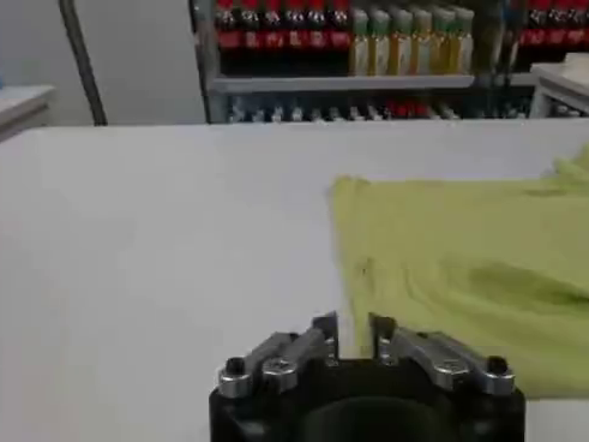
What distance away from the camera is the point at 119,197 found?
48.2 cm

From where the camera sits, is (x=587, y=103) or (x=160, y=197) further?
(x=587, y=103)

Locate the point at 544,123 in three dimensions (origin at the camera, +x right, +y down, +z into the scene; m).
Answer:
(0.446, -0.175, 0.670)

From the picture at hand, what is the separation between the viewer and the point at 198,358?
10.59 inches

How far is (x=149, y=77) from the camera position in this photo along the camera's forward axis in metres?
1.85

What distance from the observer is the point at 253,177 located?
20.39 inches

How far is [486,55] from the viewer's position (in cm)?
125.1

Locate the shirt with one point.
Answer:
(521, 276)

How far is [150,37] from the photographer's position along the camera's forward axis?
177.0 cm

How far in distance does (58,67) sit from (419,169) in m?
1.88

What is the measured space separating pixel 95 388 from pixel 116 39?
1.87 m

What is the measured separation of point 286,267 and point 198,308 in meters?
0.08

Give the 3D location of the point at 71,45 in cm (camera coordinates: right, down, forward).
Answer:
(-94.7, -75.0, 178.2)

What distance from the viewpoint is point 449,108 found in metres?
1.49

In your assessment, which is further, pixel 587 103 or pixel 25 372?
pixel 587 103

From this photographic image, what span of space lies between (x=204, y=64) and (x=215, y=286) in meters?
1.05

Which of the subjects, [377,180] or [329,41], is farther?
[329,41]

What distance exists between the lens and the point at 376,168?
0.52 meters
